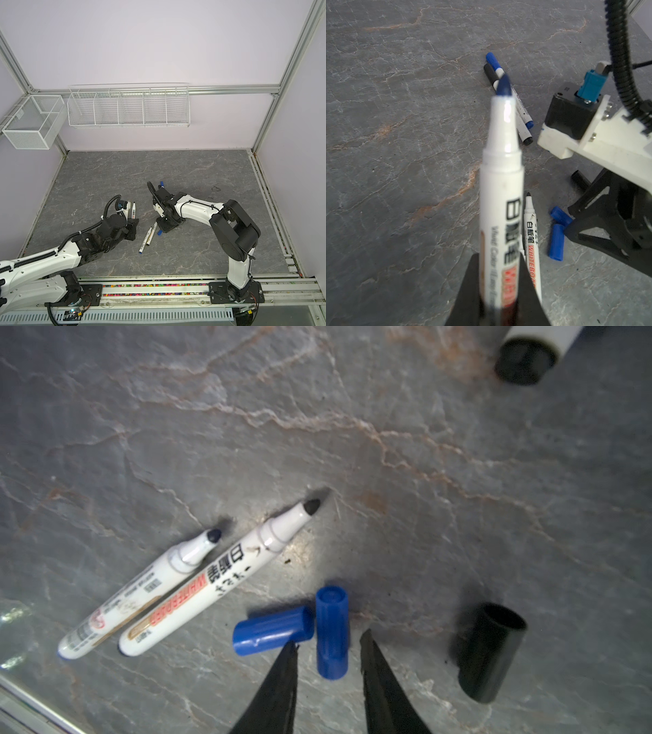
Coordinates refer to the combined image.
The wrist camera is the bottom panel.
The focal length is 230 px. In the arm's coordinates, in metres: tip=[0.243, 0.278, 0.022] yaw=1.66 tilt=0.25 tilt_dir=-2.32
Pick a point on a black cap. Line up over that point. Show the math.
Black cap: at (489, 651)
Spot straight below the gripper: (327, 652)
Error right in the image ≈ 0.059 m
Error up in the image ≈ 0.011 m
Image right, in the arm's axes = (cos(yaw), sin(yaw)) = (cos(1.66), sin(1.66)) = (-0.089, 0.996)
Image up, in the arm's axes = (-sin(yaw), cos(yaw)) = (-0.996, -0.089)
Move = error right * image right + error up * image up = 0.059 * (-0.089, 0.996) + 0.011 * (-0.996, -0.089) = (-0.016, 0.058) m
Target = tip + move = (0.243, 0.278) + (-0.016, 0.058) = (0.227, 0.336) m
Length of the move = sqrt((-0.016)^2 + 0.058^2) = 0.060 m
Already lined up (within 0.02 m)? 0.060 >= 0.02, so no
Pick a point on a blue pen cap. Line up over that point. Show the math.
Blue pen cap: at (331, 644)
Spot straight below the gripper: (327, 652)
Error right in the image ≈ 0.003 m
Error up in the image ≈ 0.006 m
Image right, in the arm's axes = (cos(yaw), sin(yaw)) = (cos(1.66), sin(1.66)) = (-0.089, 0.996)
Image up, in the arm's axes = (-sin(yaw), cos(yaw)) = (-0.996, -0.089)
Move = error right * image right + error up * image up = 0.003 * (-0.089, 0.996) + 0.006 * (-0.996, -0.089) = (-0.006, 0.002) m
Target = tip + move = (0.243, 0.278) + (-0.006, 0.002) = (0.237, 0.280) m
Length of the move = sqrt((-0.006)^2 + 0.002^2) = 0.006 m
Already lined up (within 0.02 m)? 0.006 < 0.02, so yes
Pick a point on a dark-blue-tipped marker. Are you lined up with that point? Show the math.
Dark-blue-tipped marker: at (141, 598)
Spot straight below the gripper: (327, 652)
Error right in the image ≈ -0.083 m
Error up in the image ≈ 0.016 m
Image right, in the arm's axes = (cos(yaw), sin(yaw)) = (cos(1.66), sin(1.66)) = (-0.089, 0.996)
Image up, in the arm's axes = (-sin(yaw), cos(yaw)) = (-0.996, -0.089)
Move = error right * image right + error up * image up = -0.083 * (-0.089, 0.996) + 0.016 * (-0.996, -0.089) = (-0.009, -0.084) m
Target = tip + move = (0.243, 0.278) + (-0.009, -0.084) = (0.234, 0.194) m
Length of the move = sqrt((-0.009)^2 + (-0.084)^2) = 0.084 m
Lined up (within 0.02 m)? 0.084 >= 0.02, so no
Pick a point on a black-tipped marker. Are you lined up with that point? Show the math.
Black-tipped marker: at (197, 587)
Spot straight below the gripper: (327, 652)
Error right in the image ≈ -0.054 m
Error up in the image ≈ 0.025 m
Image right, in the arm's axes = (cos(yaw), sin(yaw)) = (cos(1.66), sin(1.66)) = (-0.089, 0.996)
Image up, in the arm's axes = (-sin(yaw), cos(yaw)) = (-0.996, -0.089)
Move = error right * image right + error up * image up = -0.054 * (-0.089, 0.996) + 0.025 * (-0.996, -0.089) = (-0.020, -0.056) m
Target = tip + move = (0.243, 0.278) + (-0.020, -0.056) = (0.223, 0.222) m
Length of the move = sqrt((-0.020)^2 + (-0.056)^2) = 0.059 m
Lined up (within 0.02 m)? 0.059 >= 0.02, so no
